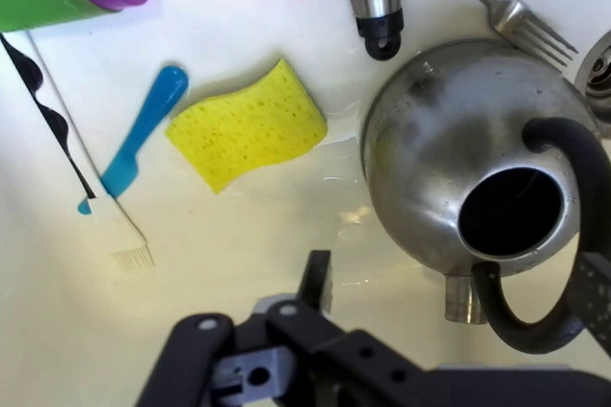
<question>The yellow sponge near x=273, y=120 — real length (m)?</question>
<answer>Approx. 0.120 metres.</answer>
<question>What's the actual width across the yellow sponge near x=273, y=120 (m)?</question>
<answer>Approx. 0.066 metres.</answer>
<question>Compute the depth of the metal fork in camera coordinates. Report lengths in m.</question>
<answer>Approx. 0.344 metres.</answer>
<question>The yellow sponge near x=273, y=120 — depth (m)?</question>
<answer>Approx. 0.375 metres.</answer>
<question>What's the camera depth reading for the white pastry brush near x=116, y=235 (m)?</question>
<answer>Approx. 0.428 metres.</answer>
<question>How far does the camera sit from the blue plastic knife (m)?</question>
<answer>Approx. 0.360 metres.</answer>
